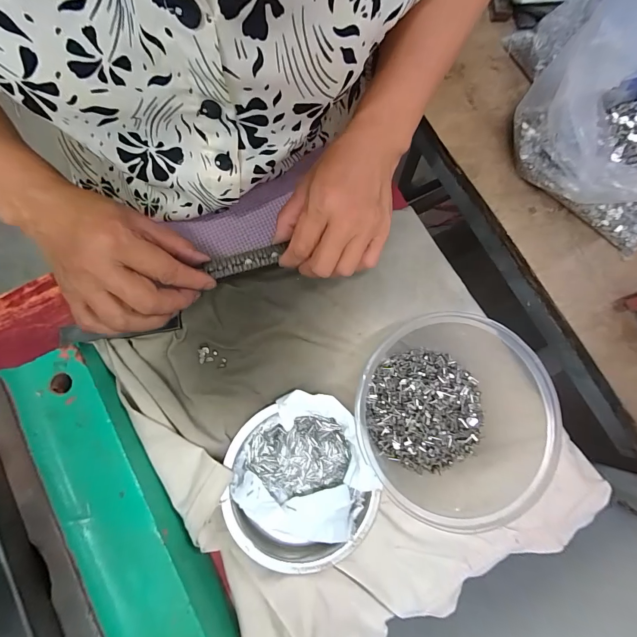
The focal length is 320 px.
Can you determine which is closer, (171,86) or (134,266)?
(171,86)

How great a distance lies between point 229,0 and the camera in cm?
14.8

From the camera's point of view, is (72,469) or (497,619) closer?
(72,469)

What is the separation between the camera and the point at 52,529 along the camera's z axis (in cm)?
20.3

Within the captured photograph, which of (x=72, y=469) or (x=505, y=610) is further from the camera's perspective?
(x=505, y=610)

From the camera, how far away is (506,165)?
12.26 inches

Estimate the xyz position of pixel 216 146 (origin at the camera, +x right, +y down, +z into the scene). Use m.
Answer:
(-0.072, -0.121, 0.228)

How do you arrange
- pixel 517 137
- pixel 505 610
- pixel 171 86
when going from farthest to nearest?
pixel 505 610, pixel 517 137, pixel 171 86

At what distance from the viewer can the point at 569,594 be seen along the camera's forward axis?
0.480m

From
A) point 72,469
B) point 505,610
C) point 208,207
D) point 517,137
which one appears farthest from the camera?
point 505,610

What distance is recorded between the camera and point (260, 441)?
27.6 centimetres

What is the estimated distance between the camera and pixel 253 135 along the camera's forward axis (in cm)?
22.3

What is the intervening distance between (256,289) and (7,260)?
1.165 m

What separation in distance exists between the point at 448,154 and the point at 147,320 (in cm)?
30.9

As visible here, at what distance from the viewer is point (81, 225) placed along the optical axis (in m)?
0.211

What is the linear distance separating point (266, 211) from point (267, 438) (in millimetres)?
213

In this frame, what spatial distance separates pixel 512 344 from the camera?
23.8 centimetres

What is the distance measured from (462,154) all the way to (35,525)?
440 mm

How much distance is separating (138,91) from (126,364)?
19.1cm

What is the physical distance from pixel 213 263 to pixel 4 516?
0.689 ft

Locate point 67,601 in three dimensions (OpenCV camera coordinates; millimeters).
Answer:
(-151, 170, 195)

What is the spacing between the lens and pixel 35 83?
0.581 ft

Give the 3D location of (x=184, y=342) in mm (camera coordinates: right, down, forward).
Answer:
(-117, 21, 282)
